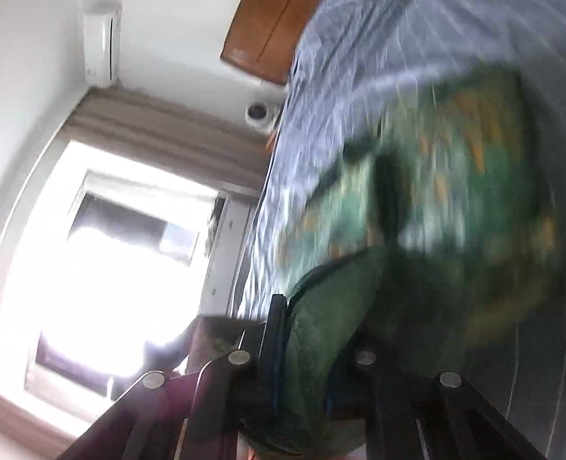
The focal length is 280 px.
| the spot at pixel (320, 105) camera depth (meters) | 0.90 |
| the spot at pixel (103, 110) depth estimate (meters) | 2.14 |
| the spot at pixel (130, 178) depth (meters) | 2.78 |
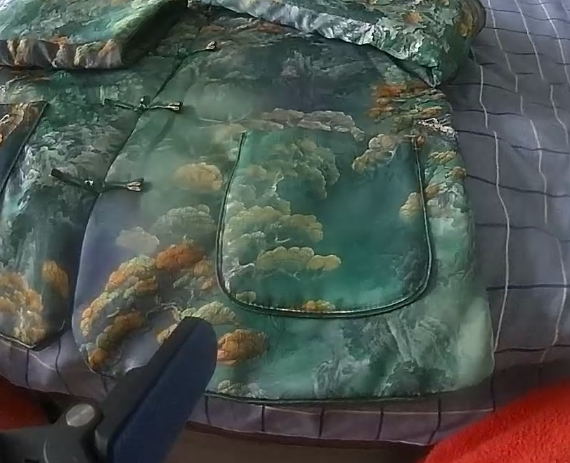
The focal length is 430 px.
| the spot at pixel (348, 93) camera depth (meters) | 0.34 |
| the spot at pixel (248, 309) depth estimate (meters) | 0.24 |
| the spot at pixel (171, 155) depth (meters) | 0.30 |
